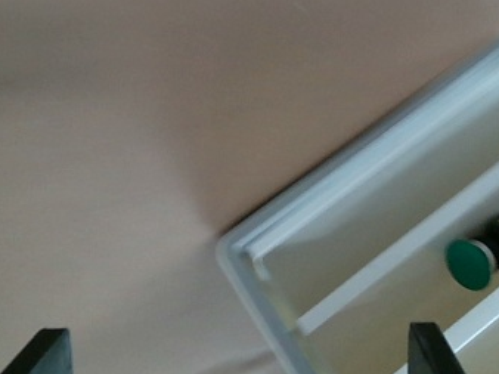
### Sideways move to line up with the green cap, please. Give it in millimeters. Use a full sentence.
Lining my fingers up with the green cap takes a sideways move of 152 mm to the right.

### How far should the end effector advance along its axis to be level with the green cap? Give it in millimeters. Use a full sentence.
Looking down the gripper's axis, the fingertips are behind the green cap by 256 mm.

